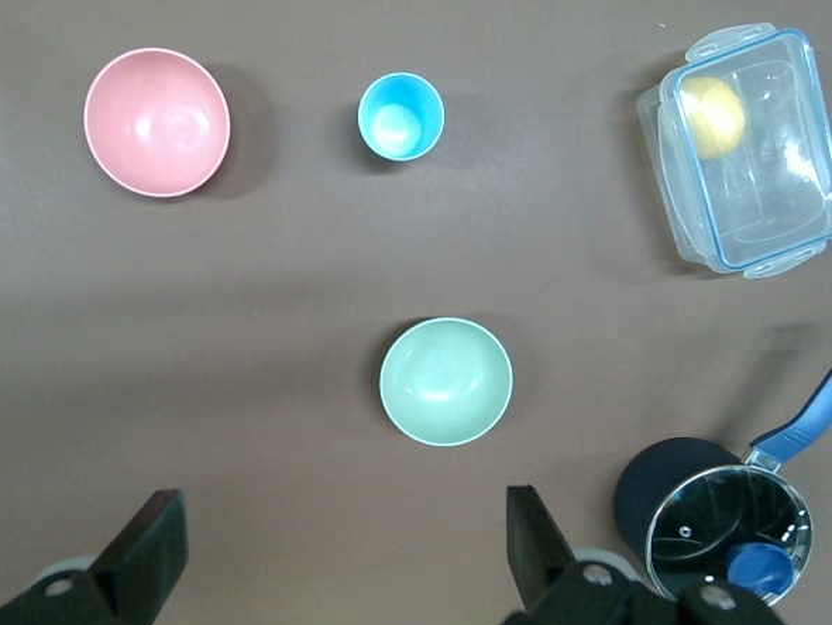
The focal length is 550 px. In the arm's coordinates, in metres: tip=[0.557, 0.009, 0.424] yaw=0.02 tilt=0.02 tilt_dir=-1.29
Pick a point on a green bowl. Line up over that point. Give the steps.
Green bowl: pixel (444, 370)
Where the gripper would land: (367, 296)
Gap right in the image ≈ 0.082 m
Gap up in the image ≈ -0.082 m
Image right, in the arm's axes = (cos(yaw), sin(yaw)) = (cos(0.02), sin(0.02)) = (1.000, 0.020)
Image up, in the arm's axes = (-sin(yaw), cos(yaw)) = (-0.020, 1.000)
Move = gap right * image right + gap up * image up = 0.082 * (1.000, 0.020) + (-0.082) * (-0.020, 1.000) = (0.084, -0.080) m
Target = tip + move = (0.557, 0.009) + (0.084, -0.080) = (0.641, -0.071) m
Distance to move = sqrt(0.084^2 + (-0.080)^2) = 0.116 m
Lined up before moving (within 0.02 m)? 0.116 >= 0.02, so no
